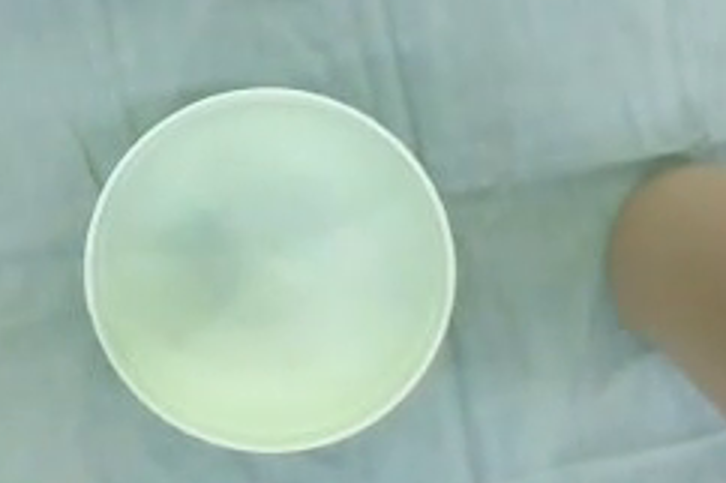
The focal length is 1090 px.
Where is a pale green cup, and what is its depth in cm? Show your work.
Pixel: (271, 247)
Edges: (85, 270), (454, 270)
Span in pixels = 454 - 85 = 369 px
Real span ≈ 11.8 cm
Distance = focal length * real span / span in pixels = 1090 * 11.8 / 369 = 34.9 cm
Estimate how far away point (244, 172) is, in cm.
35.4
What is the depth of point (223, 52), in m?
0.357
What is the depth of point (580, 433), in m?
0.385
